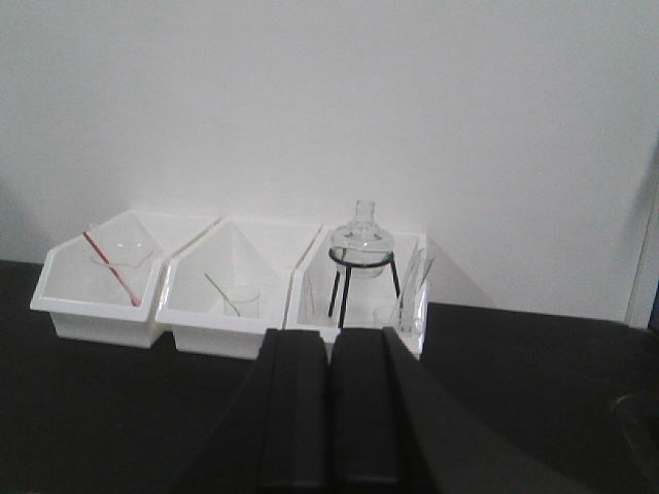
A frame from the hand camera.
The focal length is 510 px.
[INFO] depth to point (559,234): 72.5 cm
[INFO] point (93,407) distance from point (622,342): 66.5 cm
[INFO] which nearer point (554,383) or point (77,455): point (77,455)
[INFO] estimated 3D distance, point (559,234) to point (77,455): 64.6 cm
